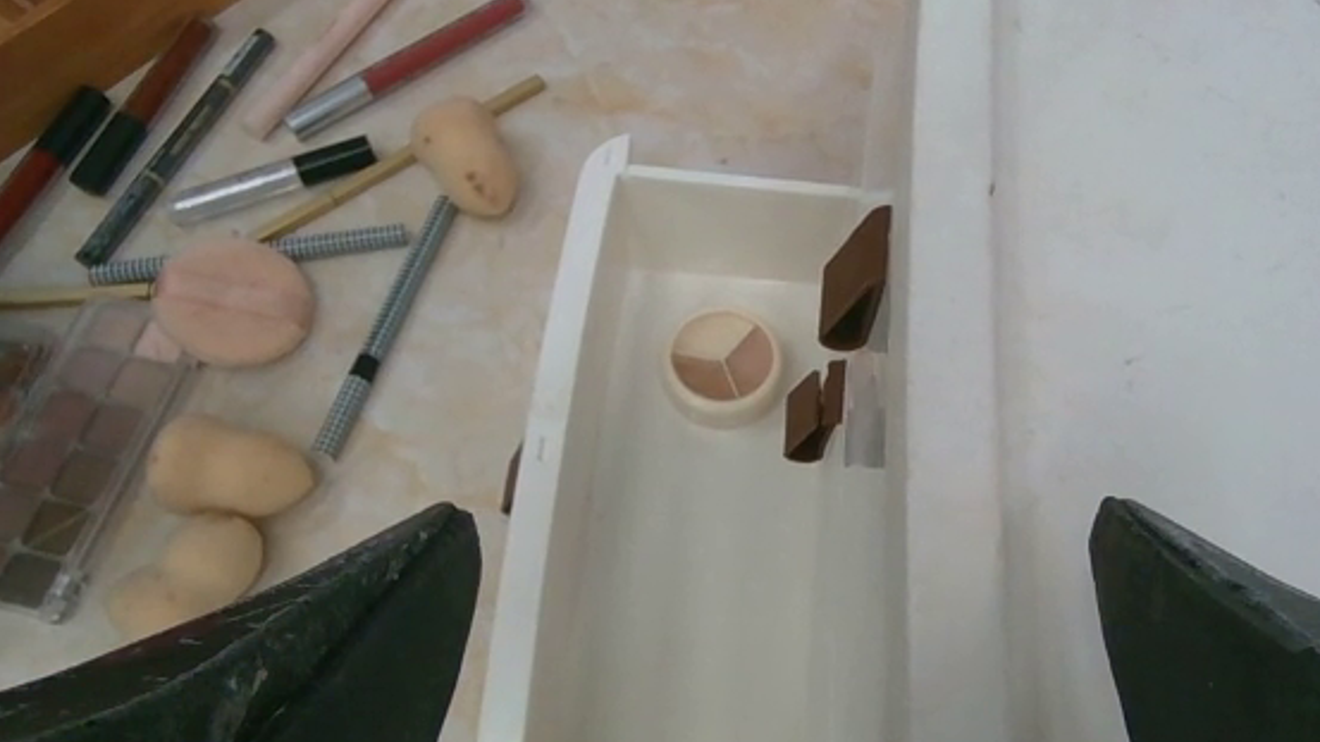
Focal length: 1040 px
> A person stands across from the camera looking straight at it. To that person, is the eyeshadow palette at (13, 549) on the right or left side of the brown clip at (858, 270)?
right
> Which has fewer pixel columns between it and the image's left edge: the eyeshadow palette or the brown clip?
the eyeshadow palette
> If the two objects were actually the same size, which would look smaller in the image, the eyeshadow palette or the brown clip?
the eyeshadow palette
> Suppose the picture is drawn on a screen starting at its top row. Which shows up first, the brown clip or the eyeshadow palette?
the brown clip
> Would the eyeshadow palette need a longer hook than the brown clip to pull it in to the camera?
yes
